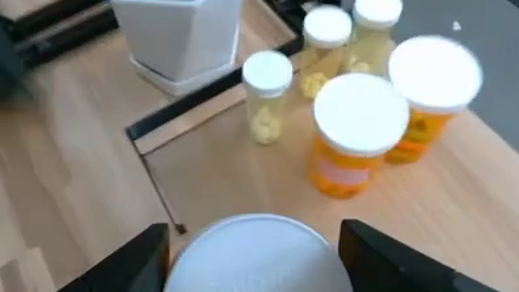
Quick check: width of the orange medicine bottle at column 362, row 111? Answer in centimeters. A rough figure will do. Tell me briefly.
Roughly 4cm.
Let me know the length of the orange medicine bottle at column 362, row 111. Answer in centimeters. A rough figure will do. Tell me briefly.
7cm, roughly.
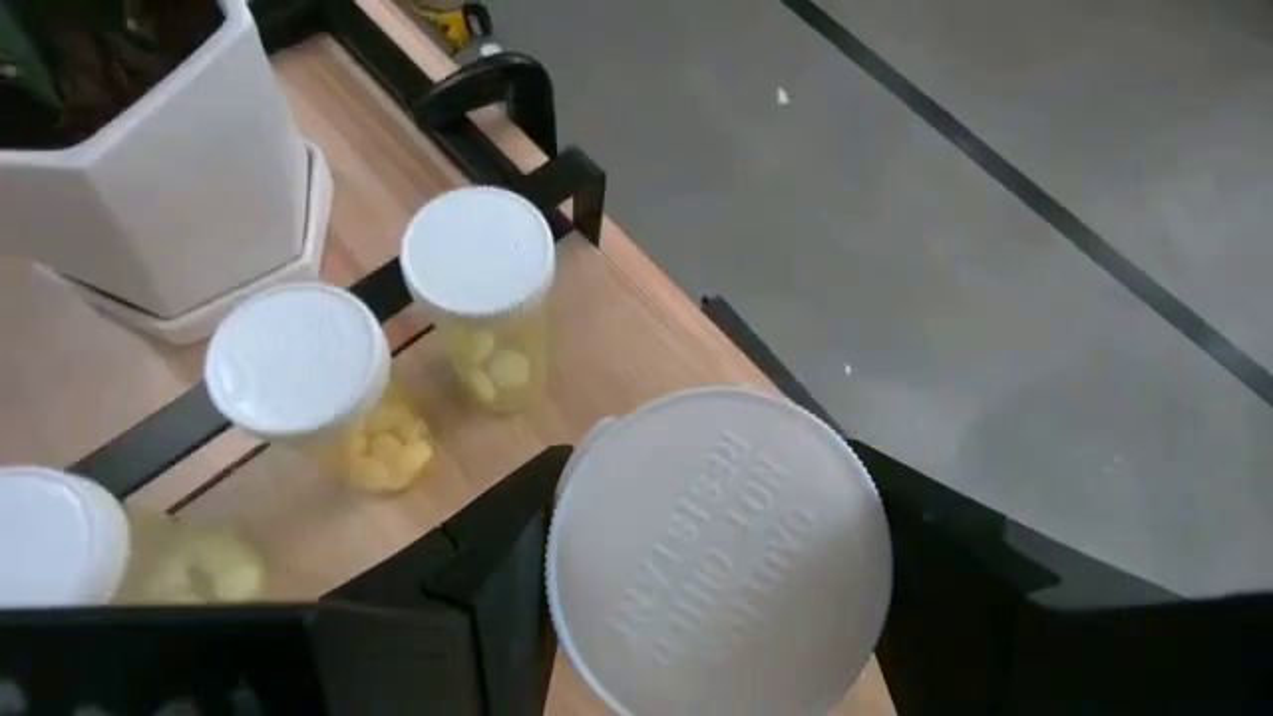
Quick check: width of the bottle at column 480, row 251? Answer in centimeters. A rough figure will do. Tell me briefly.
Roughly 2cm.
